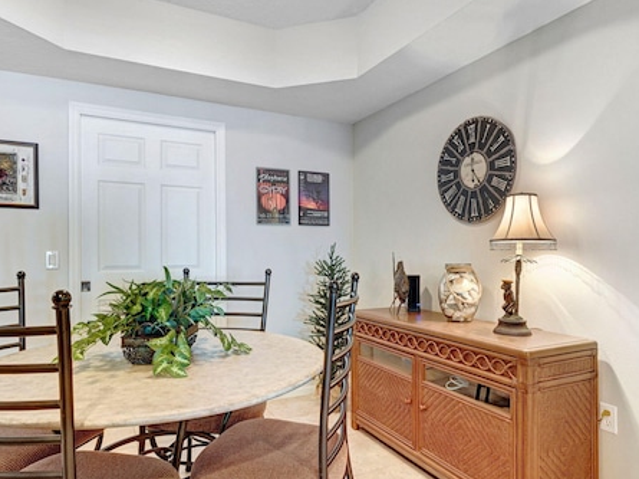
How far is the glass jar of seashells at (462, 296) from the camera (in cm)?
233.2
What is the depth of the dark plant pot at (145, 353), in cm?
145.6
